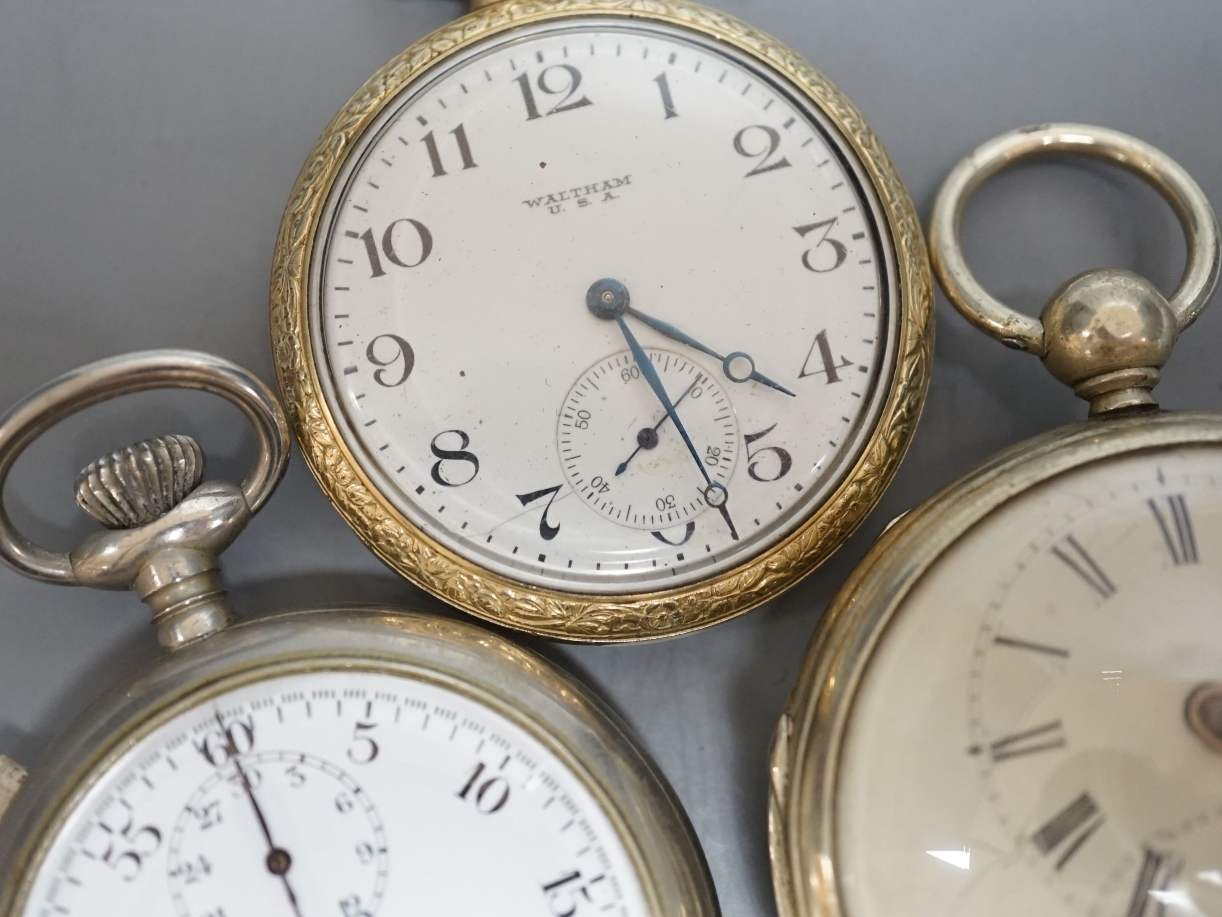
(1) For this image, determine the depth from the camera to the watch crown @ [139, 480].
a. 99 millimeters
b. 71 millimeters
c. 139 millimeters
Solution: a
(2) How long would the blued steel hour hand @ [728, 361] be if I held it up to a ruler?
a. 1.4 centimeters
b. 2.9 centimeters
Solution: a
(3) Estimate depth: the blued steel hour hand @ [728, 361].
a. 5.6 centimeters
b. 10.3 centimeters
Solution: b
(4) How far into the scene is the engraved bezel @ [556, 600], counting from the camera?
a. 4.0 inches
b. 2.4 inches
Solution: a
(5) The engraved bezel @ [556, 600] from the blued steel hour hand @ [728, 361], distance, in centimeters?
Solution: 2.2 centimeters.
